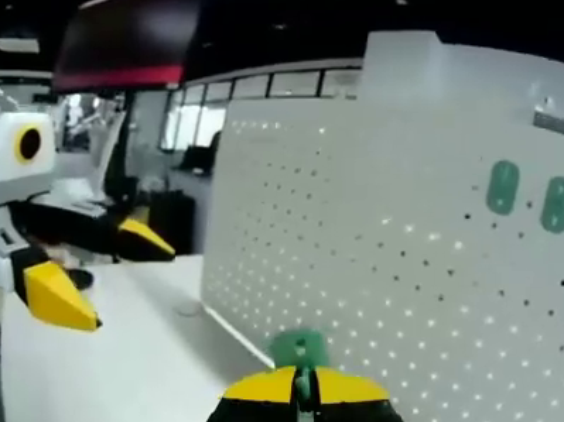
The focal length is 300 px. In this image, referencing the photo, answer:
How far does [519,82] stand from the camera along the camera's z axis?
5.930ft

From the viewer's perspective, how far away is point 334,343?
1.047ft

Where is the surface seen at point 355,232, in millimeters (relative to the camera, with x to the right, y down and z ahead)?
(75, 22, 302)

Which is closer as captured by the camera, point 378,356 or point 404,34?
point 378,356

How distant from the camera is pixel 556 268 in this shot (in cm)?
15.9

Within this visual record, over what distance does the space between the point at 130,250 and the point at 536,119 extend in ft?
7.570

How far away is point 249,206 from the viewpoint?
1.403ft

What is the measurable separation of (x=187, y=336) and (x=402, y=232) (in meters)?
0.362

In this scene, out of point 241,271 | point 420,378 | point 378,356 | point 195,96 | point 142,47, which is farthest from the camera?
point 195,96

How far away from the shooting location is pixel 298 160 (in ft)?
1.178

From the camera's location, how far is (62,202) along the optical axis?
0.620ft

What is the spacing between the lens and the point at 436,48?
7.451 feet

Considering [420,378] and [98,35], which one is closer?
[420,378]

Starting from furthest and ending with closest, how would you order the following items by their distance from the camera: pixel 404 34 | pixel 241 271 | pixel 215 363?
pixel 404 34
pixel 241 271
pixel 215 363

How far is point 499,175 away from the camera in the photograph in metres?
0.197

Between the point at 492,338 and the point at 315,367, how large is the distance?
19.1cm

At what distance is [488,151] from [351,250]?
0.170 m

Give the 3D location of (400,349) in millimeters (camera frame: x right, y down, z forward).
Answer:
(117, 138, 260)

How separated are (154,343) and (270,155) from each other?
0.326 meters

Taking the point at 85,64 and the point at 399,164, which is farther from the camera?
the point at 85,64

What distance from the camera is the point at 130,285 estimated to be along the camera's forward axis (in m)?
0.543

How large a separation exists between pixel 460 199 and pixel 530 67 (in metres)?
2.788

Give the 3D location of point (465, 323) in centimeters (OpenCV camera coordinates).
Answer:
(16.1, 9.9, 21.4)
